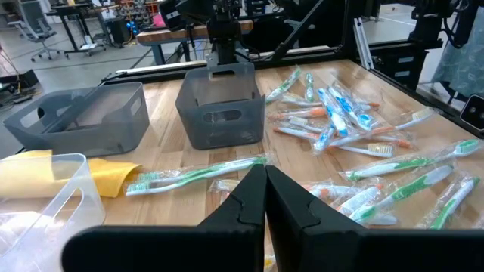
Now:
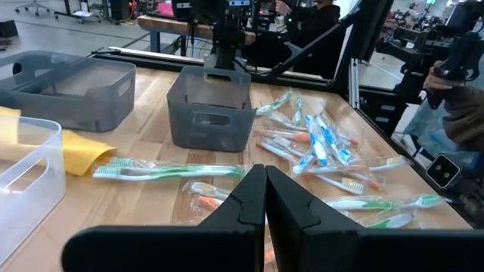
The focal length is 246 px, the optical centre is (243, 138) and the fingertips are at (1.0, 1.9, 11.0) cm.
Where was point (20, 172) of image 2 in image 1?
[60, 205]
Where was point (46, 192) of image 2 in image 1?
[88, 218]
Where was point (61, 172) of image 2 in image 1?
[97, 198]
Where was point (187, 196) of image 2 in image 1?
[215, 196]
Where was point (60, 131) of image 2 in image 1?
[86, 161]
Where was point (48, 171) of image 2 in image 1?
[84, 199]
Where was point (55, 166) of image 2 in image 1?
[90, 193]
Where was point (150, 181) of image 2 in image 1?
[178, 189]
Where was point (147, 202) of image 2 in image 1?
[180, 209]
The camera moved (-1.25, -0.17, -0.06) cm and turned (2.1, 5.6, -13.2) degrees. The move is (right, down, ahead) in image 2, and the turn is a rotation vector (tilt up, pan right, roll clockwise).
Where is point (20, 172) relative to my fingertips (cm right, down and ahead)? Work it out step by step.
Same point in image 1: (60, 205)
Lens distortion: small
With the camera's turn undone = (60, 205) rotated by (-2.1, -5.6, 13.2) degrees = (5, 170)
Parallax in x = 5 - 20 = -15 px
Pixels from centre = 5 - 243 = -238 px
Depth = (focal length × move right - pixels from centre × move ahead) / parallax = (246 × (-1.25) - (-238) × (-0.06)) / (-15) = (-307.5 - 14.28) / (-15) = -321.78 / (-15) = 21.5 cm
Right of the camera ≈ -19.8 cm
Down from the camera ≈ 3.1 cm
Offset = (right, down, depth) - fingertips = (-19.8, 3.1, 21.5) - (1.0, 1.9, 11.0) = (-20.8, 1.2, 10.5) cm
Between the fingers? no
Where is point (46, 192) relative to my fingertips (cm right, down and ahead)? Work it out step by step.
Same point in image 1: (88, 218)
Lens distortion: small
With the camera's turn undone = (88, 218) rotated by (-2.1, -5.6, 13.2) degrees = (33, 191)
Parallax in x = 33 - 46 = -13 px
Pixels from centre = 33 - 243 = -210 px
Depth = (focal length × move right - pixels from centre × move ahead) / parallax = (246 × (-1.25) - (-210) × (-0.06)) / (-13) = (-307.5 - 12.6) / (-13) = -320.1 / (-13) = 24.6 cm
Right of the camera ≈ -20.0 cm
Down from the camera ≈ 5.5 cm
Offset = (right, down, depth) - fingertips = (-20.0, 5.5, 24.6) - (1.0, 1.9, 11.0) = (-21.0, 3.6, 13.6) cm
Between the fingers? no
